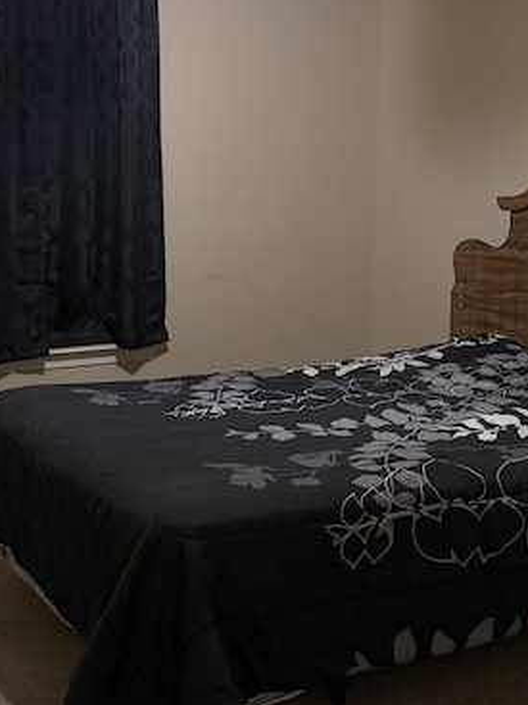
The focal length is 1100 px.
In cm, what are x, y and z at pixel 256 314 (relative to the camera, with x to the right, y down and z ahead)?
(-4, -18, 495)

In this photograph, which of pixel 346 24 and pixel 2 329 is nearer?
pixel 2 329

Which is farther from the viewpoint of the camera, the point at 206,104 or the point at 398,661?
the point at 206,104

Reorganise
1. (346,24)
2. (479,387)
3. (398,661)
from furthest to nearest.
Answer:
1. (346,24)
2. (479,387)
3. (398,661)

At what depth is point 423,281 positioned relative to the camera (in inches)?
197

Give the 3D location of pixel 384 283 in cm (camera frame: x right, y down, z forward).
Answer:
(57, -33, 520)

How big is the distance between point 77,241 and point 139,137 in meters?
0.49

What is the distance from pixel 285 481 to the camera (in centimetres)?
248

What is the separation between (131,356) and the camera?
15.1 feet

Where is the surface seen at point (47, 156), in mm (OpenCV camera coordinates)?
(-844, -763, 4209)

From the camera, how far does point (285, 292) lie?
5.02 m

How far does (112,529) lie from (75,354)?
7.02 feet

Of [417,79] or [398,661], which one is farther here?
[417,79]

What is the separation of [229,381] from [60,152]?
1.33 m

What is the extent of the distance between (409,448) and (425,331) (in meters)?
2.30

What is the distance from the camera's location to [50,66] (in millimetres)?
4175

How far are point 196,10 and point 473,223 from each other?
4.85 ft

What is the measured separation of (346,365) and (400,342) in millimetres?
1445

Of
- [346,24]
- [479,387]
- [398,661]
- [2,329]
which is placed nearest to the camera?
[398,661]

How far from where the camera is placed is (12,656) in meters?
2.93

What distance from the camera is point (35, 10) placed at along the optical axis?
13.5 feet

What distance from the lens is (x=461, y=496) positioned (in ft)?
8.35

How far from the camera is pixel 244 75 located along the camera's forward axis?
4739mm
